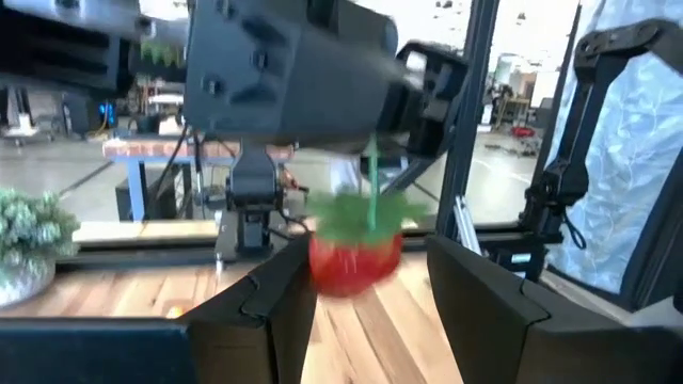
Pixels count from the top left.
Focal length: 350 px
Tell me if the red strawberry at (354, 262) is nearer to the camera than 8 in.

yes

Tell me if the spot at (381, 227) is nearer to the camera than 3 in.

no

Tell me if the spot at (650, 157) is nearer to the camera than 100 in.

yes

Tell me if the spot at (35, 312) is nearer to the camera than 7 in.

no

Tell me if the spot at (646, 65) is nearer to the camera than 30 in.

no

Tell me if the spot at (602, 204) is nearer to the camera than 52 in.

no

